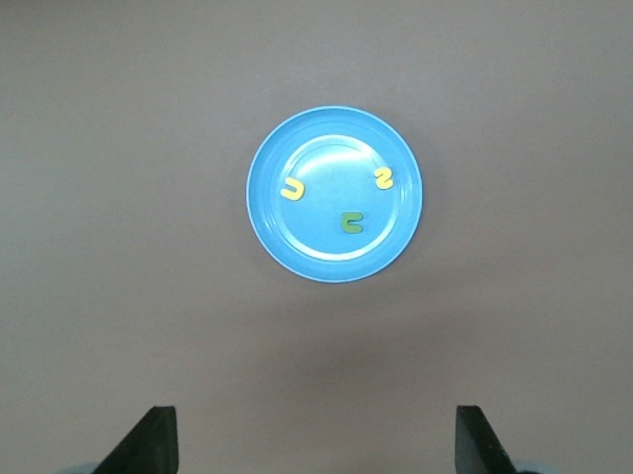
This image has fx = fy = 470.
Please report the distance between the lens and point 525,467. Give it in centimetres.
56.8 centimetres
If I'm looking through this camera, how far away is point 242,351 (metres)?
0.583 metres
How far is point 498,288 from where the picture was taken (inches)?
21.6 inches
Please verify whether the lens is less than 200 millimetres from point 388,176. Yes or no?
No
